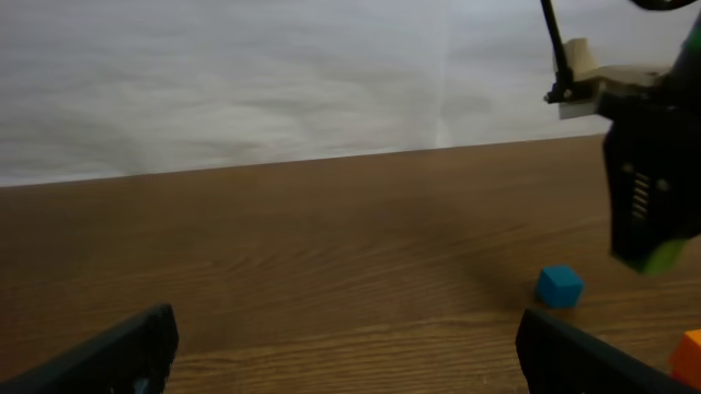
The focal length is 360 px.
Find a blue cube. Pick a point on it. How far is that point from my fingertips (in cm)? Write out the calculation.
Where the fingertips would meet: pixel (343, 329), depth ≈ 9.6 cm
Blue cube: pixel (561, 284), depth ≈ 31.3 cm
Forward = object depth - fingertip depth = 31.3 - 9.6 = 21.7 cm
Right of the fingertips ≈ 19.4 cm
Down from the fingertips ≈ 4.1 cm
Distance = √(forward² + right² + down²) = √(21.7² + 19.4² + 4.1²) = 29.4 cm
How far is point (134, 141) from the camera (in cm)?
58.0
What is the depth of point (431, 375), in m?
0.268
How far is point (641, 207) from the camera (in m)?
0.208
